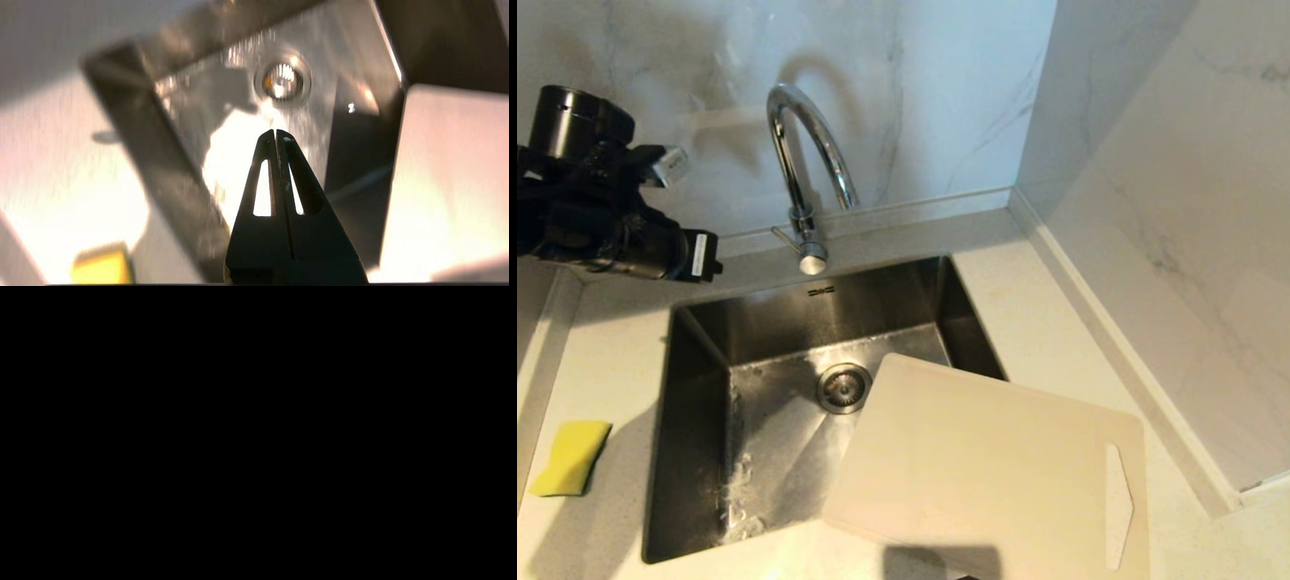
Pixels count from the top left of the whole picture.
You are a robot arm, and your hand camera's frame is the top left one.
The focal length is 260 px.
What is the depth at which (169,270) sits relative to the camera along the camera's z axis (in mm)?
312

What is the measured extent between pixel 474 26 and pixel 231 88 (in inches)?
15.25

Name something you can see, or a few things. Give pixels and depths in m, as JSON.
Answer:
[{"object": "drain", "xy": [283, 77], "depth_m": 0.506}, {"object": "cutting board", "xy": [448, 178], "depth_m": 0.339}]

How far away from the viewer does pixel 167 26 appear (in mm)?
307

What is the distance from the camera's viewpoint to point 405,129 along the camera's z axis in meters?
0.326

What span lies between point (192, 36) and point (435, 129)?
352mm

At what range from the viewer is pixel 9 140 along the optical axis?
0.277 meters

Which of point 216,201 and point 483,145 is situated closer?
point 483,145

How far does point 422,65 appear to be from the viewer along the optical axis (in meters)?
0.478

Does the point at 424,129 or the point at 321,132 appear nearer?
the point at 424,129

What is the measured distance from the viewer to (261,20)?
0.432 meters

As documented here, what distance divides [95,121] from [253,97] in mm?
285

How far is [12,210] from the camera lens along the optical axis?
0.932 ft

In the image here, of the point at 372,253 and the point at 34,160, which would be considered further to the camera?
the point at 372,253

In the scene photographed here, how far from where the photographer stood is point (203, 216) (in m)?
0.427

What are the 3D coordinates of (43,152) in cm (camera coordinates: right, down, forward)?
(-23.7, 0.8, 28.3)

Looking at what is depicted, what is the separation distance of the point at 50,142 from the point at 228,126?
28.2 cm

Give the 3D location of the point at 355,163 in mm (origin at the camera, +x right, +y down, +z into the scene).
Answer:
(208, 36, 542)
